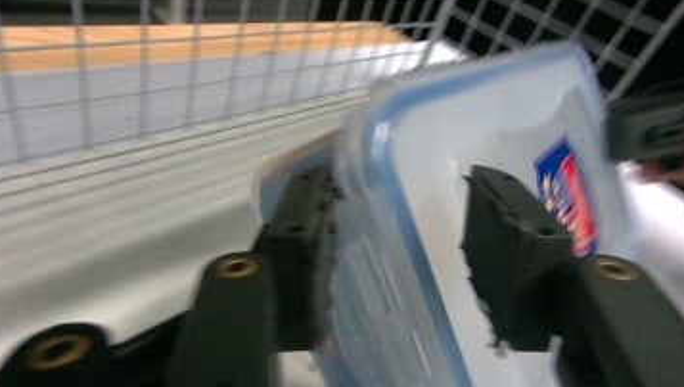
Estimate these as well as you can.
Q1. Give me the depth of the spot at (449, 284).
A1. around 98 mm

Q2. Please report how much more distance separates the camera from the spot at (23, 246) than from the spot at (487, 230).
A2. around 75 mm

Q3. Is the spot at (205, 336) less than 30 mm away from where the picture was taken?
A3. nope

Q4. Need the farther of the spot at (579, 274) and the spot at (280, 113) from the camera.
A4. the spot at (280, 113)

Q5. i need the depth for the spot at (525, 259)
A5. around 72 mm

